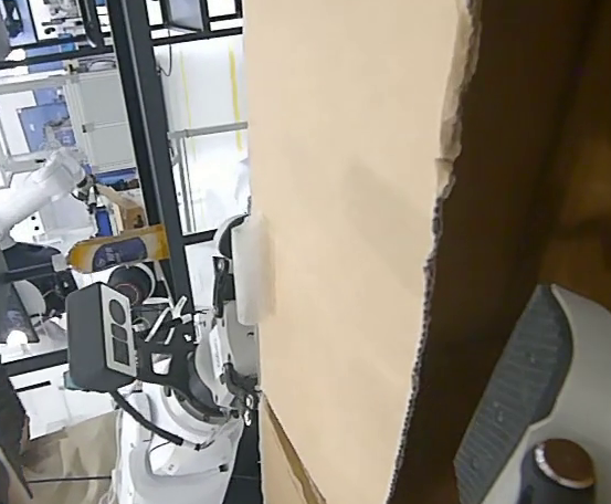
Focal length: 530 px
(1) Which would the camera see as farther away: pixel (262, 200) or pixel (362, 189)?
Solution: pixel (262, 200)
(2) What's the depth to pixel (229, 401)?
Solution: 0.386m
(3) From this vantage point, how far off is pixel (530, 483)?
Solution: 0.072m
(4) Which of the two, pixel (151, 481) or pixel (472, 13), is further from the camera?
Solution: pixel (151, 481)
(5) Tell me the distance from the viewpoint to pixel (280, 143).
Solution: 0.186m
